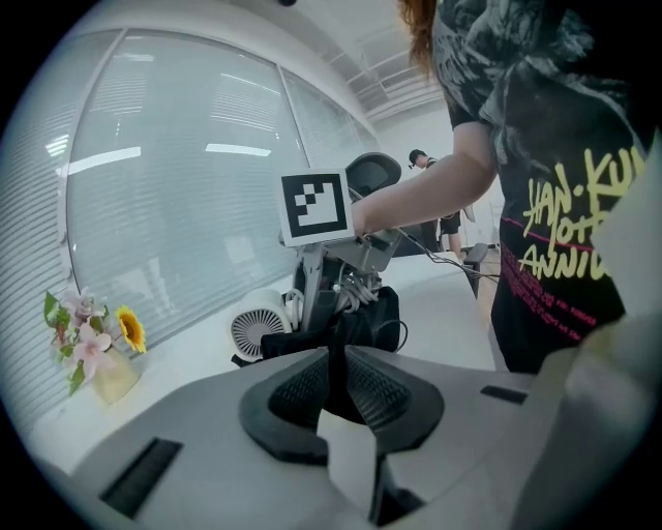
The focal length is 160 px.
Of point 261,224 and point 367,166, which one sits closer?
point 367,166

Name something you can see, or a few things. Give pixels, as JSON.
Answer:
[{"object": "bag", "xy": [362, 316]}]

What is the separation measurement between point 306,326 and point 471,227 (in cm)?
319.6

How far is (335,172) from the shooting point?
12.2cm

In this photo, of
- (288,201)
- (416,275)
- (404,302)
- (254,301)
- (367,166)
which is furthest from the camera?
(367,166)

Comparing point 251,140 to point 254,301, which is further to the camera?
point 251,140

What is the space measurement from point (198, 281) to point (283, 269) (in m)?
0.34

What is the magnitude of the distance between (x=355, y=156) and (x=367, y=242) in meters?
1.64

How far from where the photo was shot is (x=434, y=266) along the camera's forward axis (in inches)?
13.35

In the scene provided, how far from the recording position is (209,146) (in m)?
0.41

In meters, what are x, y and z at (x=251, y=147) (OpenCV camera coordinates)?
(-0.364, -0.531, 0.548)

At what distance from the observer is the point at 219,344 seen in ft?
0.77

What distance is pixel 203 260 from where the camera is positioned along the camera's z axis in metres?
0.41

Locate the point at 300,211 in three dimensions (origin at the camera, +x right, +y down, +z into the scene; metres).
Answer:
(-0.027, -0.044, 0.121)

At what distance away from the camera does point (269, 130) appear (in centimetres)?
61.7

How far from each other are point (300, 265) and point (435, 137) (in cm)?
310.5

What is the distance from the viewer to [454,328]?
151mm

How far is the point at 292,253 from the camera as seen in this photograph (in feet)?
2.30
